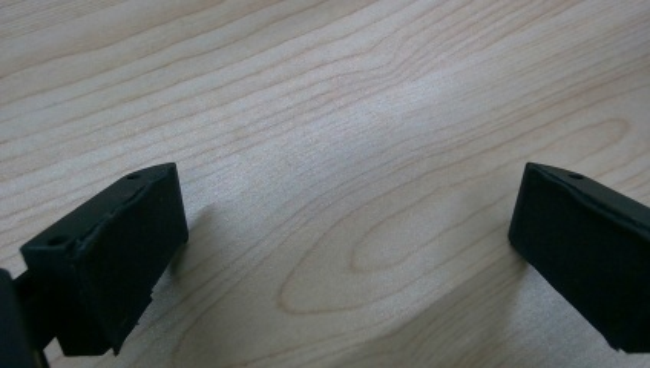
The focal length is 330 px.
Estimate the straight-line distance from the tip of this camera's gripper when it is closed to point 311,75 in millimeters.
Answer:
46

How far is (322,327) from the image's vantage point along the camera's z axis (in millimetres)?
84

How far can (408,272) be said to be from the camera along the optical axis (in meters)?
0.090

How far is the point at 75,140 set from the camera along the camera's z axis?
10.3 cm

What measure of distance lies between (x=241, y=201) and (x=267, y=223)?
0.010 meters

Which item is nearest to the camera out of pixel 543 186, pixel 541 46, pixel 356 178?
pixel 543 186

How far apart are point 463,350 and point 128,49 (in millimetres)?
142

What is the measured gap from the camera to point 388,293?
0.087 meters

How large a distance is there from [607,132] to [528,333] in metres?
0.072

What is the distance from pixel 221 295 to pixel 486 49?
121mm

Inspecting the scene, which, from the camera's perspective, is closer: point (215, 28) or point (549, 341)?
point (549, 341)

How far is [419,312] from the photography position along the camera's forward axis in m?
0.086

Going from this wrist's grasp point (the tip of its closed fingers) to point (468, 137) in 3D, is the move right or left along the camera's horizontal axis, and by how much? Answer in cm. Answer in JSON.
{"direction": "right", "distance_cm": 3.6}

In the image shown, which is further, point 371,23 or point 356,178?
point 371,23

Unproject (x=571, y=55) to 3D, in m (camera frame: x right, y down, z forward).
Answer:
(0.090, -0.046, 0.119)

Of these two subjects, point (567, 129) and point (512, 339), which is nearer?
point (512, 339)

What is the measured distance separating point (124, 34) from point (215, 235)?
0.281ft

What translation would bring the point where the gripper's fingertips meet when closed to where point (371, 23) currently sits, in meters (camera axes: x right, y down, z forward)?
(0.007, -0.067, 0.012)

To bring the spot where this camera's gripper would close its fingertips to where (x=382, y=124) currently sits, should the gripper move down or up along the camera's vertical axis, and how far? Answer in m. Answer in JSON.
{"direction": "up", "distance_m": 0.025}

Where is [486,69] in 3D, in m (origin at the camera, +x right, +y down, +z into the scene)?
(0.058, -0.040, 0.116)

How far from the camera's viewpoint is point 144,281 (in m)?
0.067

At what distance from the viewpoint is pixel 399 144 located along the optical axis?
0.104 m

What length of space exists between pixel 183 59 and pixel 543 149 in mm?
124

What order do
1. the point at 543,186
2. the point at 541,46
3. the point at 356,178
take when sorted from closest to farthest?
1. the point at 543,186
2. the point at 356,178
3. the point at 541,46

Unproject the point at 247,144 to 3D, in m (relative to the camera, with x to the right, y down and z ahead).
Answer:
(-0.024, -0.012, 0.103)

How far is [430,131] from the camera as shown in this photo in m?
0.106

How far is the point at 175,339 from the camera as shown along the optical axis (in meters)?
0.082
